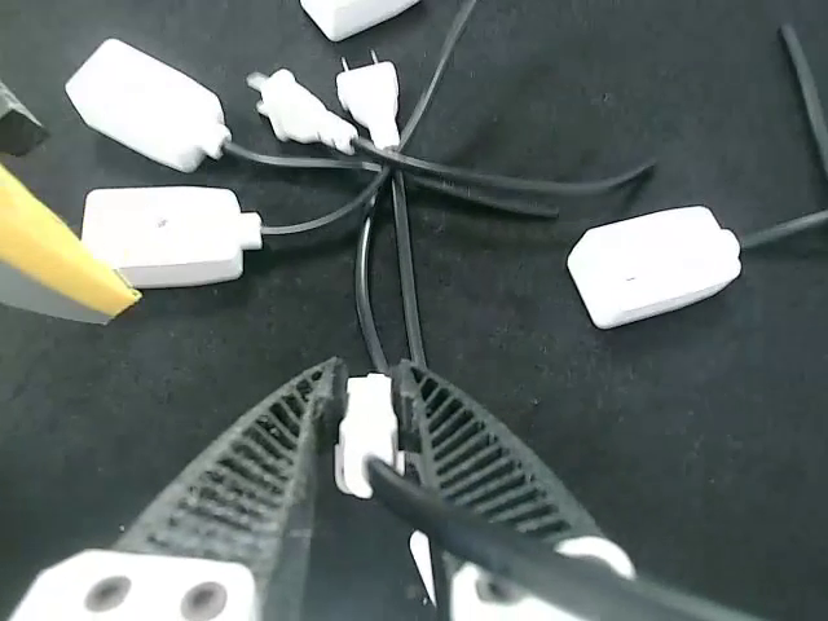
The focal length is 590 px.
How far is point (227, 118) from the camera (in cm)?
23.6
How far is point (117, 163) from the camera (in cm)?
22.9
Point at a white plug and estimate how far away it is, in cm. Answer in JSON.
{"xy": [369, 89], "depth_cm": 22.3}
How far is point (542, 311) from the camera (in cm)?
20.4
